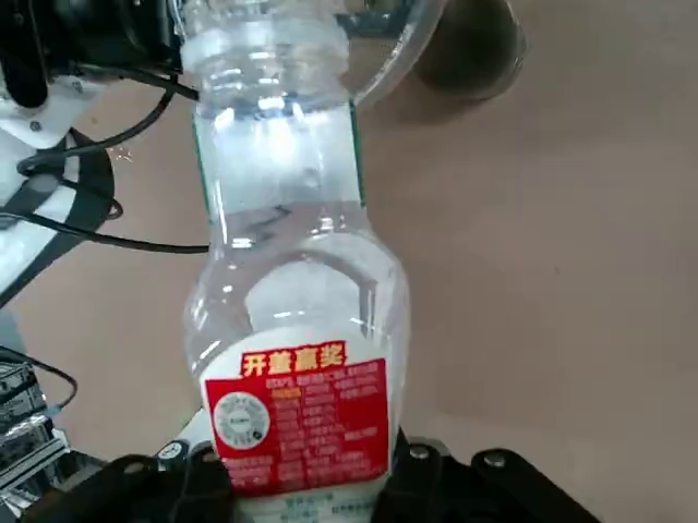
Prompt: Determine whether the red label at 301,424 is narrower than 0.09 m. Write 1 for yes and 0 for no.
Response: 1

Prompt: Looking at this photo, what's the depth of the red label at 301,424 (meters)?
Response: Approx. 0.09 m

